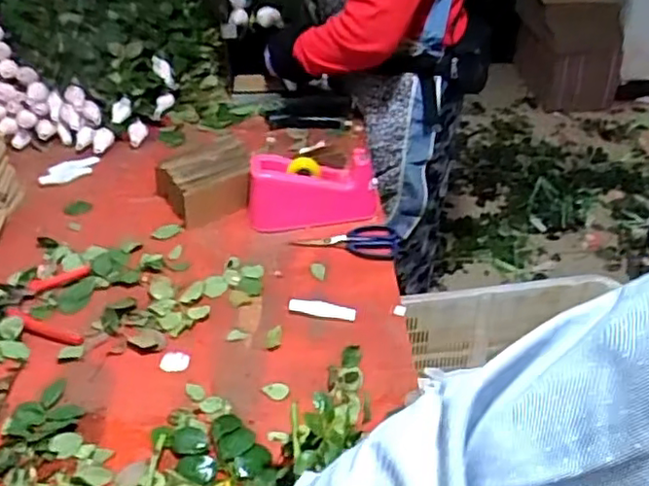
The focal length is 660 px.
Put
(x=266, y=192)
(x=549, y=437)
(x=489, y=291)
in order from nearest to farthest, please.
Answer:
(x=549, y=437), (x=266, y=192), (x=489, y=291)

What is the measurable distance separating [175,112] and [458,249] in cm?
132.8

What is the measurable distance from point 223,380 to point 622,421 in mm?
625

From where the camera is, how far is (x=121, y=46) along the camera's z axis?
1.48 m

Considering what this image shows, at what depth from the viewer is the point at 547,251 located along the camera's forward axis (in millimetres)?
2370

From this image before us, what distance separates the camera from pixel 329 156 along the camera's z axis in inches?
44.47

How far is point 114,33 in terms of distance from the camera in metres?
1.53

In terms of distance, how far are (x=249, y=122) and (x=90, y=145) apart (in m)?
0.32

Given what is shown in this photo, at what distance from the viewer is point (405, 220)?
152.1cm

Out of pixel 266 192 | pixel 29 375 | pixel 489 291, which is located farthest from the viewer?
pixel 489 291

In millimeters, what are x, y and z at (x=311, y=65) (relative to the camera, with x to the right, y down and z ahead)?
(-24, -347, 1288)

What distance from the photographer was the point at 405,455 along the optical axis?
0.35 m

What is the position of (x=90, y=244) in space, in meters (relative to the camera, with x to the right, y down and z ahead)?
(-0.377, 0.002, 1.073)

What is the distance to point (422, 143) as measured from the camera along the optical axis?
4.790 feet

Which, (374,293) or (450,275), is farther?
(450,275)

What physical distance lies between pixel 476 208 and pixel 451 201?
103 millimetres

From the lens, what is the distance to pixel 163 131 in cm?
133.7

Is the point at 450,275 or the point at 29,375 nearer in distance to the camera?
the point at 29,375

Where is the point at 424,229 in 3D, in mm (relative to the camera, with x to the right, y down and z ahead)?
(254, -33, 1660)

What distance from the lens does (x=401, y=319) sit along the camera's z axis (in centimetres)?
91.2

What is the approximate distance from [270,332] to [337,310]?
0.323ft

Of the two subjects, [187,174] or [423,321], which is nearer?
[187,174]

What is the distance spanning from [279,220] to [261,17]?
0.56 m
